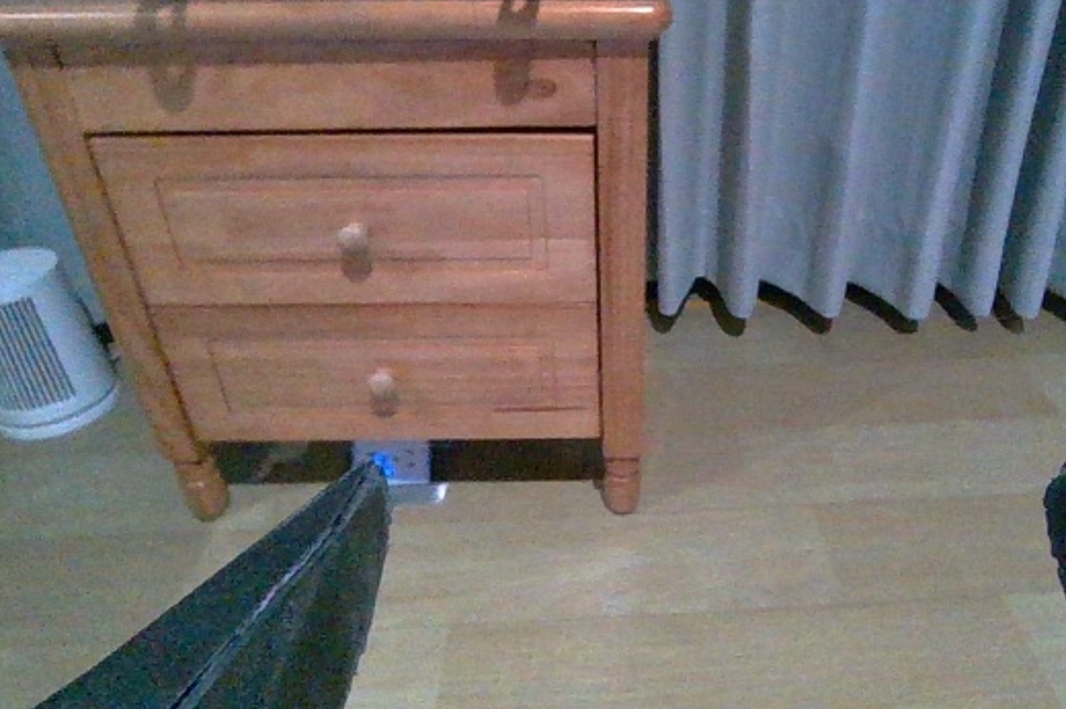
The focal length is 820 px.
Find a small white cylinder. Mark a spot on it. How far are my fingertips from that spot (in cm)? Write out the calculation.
Where the fingertips would meet: at (710, 493), depth ≈ 10.0 cm
Small white cylinder: at (52, 371), depth ≈ 92.0 cm
Ahead = object depth - fingertip depth = 92.0 - 10.0 = 82.0 cm
Right of the fingertips ≈ -68.4 cm
Down from the fingertips ≈ 4.8 cm
Distance = √(ahead² + right² + down²) = √(82.0² + (-68.4)² + 4.8²) = 106.9 cm
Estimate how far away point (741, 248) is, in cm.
105.4
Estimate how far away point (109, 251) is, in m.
0.657
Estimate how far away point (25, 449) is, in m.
0.922
